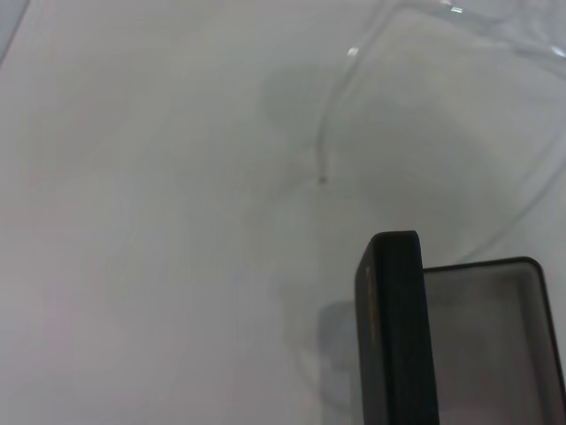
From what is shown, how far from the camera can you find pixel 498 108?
1.058 ft

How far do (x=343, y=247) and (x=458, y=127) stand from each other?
0.327 ft

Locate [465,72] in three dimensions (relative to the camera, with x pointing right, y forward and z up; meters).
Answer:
(0.116, 0.335, 0.088)

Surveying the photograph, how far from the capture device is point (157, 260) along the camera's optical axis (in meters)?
0.337

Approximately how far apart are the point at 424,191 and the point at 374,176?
3.1 cm

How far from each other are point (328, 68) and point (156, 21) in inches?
5.41

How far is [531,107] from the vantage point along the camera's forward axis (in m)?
0.319

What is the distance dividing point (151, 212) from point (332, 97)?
0.138m

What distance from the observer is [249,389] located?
29.9 centimetres

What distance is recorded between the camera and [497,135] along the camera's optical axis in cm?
31.7

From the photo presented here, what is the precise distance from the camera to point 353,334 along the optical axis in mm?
296

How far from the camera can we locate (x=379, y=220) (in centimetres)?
31.5

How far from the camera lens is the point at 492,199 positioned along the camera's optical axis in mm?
305

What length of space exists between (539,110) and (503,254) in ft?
0.298

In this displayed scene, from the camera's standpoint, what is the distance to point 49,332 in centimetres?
33.8

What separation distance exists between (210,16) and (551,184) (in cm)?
25.2

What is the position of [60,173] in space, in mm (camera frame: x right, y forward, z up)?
(-149, 374, 29)

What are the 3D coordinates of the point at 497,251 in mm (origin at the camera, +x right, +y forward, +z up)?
(120, 295, -20)
